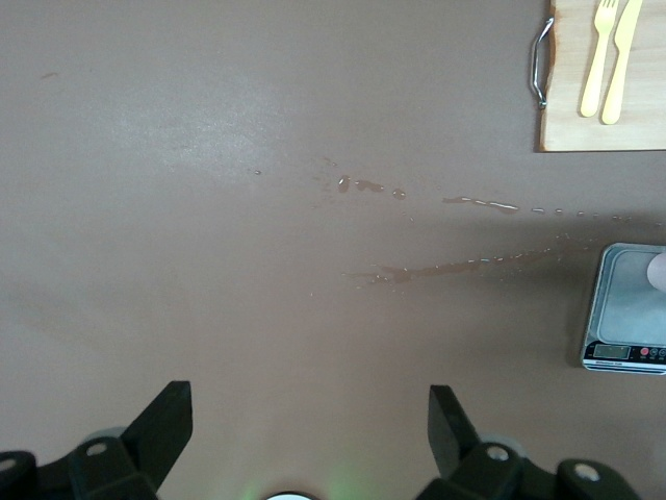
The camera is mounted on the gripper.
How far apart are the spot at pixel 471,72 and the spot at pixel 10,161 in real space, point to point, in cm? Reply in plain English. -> Straight-line distance, the spot at pixel 471,72 to the spot at pixel 10,161: 68 centimeters.
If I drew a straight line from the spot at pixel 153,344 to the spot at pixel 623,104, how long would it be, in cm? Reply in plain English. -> The actual distance between the spot at pixel 153,344 and the spot at pixel 623,104 is close to 79 centimeters.
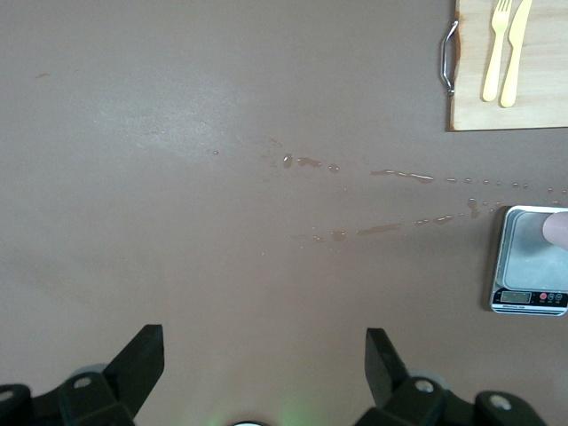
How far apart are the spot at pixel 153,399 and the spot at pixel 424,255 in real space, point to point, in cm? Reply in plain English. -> Straight-line distance, the spot at pixel 153,399 to the spot at pixel 424,255: 61 centimeters.
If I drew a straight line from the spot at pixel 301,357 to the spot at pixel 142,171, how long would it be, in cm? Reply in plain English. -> The actual distance between the spot at pixel 301,357 and the spot at pixel 142,171 is close to 46 centimeters.
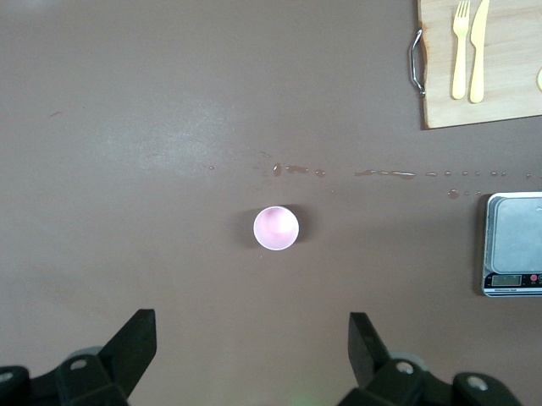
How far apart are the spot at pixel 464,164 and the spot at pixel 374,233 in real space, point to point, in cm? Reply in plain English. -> Straight-line distance, the spot at pixel 464,164 to the spot at pixel 374,233: 21 centimeters.
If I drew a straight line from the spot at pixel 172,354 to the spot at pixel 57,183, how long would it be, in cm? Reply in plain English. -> The actual distance between the spot at pixel 172,354 and the spot at pixel 57,183 is close to 43 centimeters.
